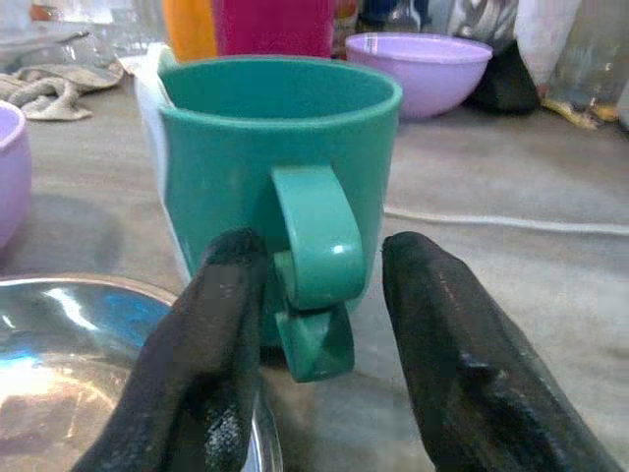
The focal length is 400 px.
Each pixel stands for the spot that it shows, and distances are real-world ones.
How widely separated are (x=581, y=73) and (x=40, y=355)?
0.501 m

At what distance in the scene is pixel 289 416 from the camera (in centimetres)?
12.5

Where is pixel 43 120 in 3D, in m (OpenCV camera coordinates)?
(-0.239, -0.100, 0.355)

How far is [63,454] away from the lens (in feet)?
0.372

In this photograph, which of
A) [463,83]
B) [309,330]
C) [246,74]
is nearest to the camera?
[309,330]

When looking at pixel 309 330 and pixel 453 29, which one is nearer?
pixel 309 330

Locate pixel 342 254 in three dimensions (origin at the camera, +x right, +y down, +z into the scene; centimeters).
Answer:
(0.6, 0.4, 8.1)

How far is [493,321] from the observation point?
63mm

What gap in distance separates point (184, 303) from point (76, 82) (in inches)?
17.12

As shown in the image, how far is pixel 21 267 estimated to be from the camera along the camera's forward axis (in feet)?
0.608

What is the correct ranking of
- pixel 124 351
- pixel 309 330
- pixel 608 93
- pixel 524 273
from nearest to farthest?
pixel 309 330, pixel 124 351, pixel 524 273, pixel 608 93

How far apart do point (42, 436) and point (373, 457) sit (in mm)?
97

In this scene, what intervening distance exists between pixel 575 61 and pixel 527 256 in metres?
0.316

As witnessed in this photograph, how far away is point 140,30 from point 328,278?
0.618 meters

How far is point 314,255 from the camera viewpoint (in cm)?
8.0

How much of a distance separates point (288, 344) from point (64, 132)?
326 mm

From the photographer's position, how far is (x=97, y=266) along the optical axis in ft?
0.616

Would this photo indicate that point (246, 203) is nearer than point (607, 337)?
Yes

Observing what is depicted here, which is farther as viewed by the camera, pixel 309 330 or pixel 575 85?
pixel 575 85

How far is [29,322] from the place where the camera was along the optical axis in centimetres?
13.7

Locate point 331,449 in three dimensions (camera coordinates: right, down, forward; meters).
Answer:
(0.006, 0.063, 0.116)

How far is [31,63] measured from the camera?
16.18 inches

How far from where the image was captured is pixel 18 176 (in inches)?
6.97
